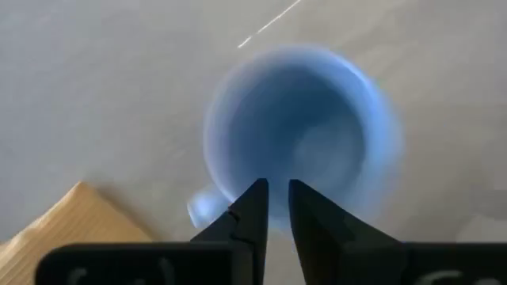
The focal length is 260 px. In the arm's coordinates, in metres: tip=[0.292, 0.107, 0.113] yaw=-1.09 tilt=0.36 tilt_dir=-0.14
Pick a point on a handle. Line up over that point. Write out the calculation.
Handle: at (208, 204)
Going straight down, the gripper lands at: (236, 156)
Error right in the picture ≈ -0.027 m
Error up in the picture ≈ -0.045 m
Picture right, in the arm's axes = (cos(yaw), sin(yaw)) = (cos(-1.09), sin(-1.09)) = (0.462, -0.887)
Picture up, in the arm's axes = (-sin(yaw), cos(yaw)) = (0.887, 0.462)
Move = error right × picture right + error up × picture up = -0.027 × (0.462, -0.887) + (-0.045) × (0.887, 0.462) = (-0.052, 0.003) m
Target = tip + move = (0.292, 0.107) + (-0.052, 0.003) = (0.240, 0.110) m
Distance to move = √((-0.052)² + 0.003²) = 0.052 m
Already lined up (within 0.02 m)? 0.052 ≥ 0.02, so no
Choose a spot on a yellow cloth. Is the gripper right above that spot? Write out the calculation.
Yellow cloth: at (83, 220)
Going straight down, the gripper lands at: (236, 156)
Error right in the picture ≈ -0.125 m
Error up in the picture ≈ -0.045 m
Picture right, in the arm's axes = (cos(yaw), sin(yaw)) = (cos(-1.09), sin(-1.09)) = (0.462, -0.887)
Picture up, in the arm's axes = (-sin(yaw), cos(yaw)) = (0.887, 0.462)
Move = error right × picture right + error up × picture up = -0.125 × (0.462, -0.887) + (-0.045) × (0.887, 0.462) = (-0.098, 0.090) m
Target = tip + move = (0.292, 0.107) + (-0.098, 0.090) = (0.194, 0.197) m
Distance to move = √((-0.098)² + 0.090²) = 0.133 m
Lined up (within 0.02 m)? 0.133 ≥ 0.02, so no
